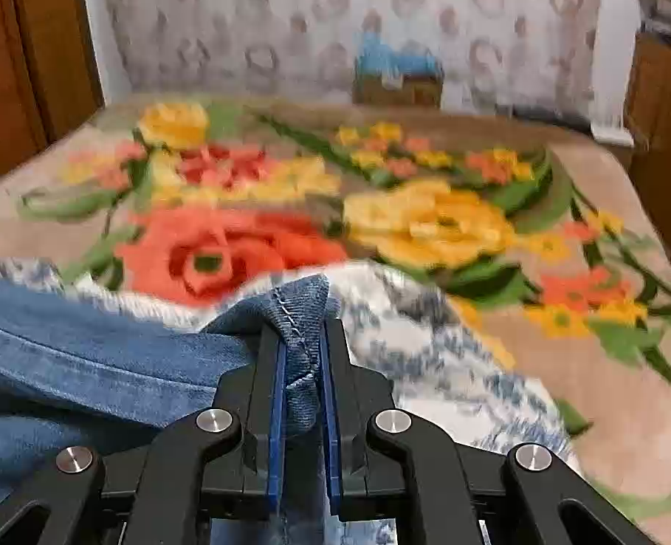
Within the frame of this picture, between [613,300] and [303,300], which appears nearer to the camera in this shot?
[303,300]

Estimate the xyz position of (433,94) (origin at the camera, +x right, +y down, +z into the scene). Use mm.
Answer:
(360, -625, 1527)

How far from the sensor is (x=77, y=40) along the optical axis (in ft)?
5.230

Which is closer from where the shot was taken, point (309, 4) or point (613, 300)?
point (613, 300)

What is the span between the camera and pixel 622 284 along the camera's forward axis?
680 mm

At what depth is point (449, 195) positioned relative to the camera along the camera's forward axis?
34.36 inches

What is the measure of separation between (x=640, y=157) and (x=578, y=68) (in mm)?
436

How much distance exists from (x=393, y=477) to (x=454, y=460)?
1.0 cm

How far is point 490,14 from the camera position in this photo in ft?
4.856

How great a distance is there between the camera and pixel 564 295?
0.665 meters

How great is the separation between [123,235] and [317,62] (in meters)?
1.302

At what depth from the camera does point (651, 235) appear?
794mm

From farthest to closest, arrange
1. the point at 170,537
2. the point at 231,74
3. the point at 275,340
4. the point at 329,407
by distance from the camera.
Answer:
the point at 231,74 > the point at 275,340 > the point at 329,407 > the point at 170,537

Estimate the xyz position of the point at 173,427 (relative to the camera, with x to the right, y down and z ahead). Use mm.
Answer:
(-28, 28, 74)

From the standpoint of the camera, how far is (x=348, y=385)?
88 millimetres

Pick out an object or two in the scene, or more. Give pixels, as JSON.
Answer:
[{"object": "blue-and-white patterned cloth", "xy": [453, 349]}]

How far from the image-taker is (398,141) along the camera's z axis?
1046 mm

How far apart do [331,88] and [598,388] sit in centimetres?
159.1
